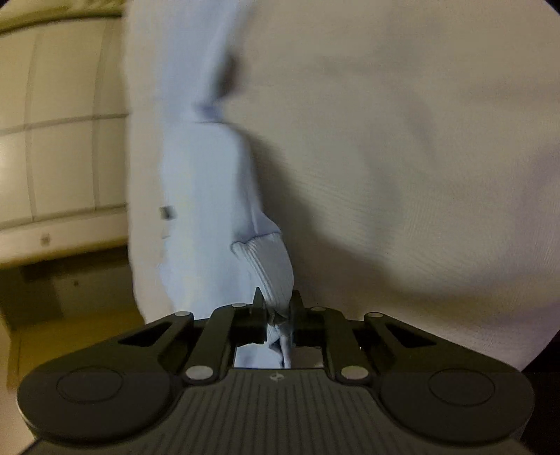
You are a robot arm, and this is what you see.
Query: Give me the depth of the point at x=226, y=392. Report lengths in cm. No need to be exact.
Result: 5cm
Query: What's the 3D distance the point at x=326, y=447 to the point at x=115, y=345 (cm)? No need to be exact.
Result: 6cm
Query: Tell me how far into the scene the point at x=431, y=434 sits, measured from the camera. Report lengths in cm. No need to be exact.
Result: 3cm
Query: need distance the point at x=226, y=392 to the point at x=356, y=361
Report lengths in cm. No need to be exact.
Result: 3cm
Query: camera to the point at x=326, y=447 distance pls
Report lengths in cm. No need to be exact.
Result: 3cm
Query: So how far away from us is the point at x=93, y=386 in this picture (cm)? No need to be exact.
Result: 4cm
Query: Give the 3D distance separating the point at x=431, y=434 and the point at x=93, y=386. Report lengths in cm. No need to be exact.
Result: 7cm
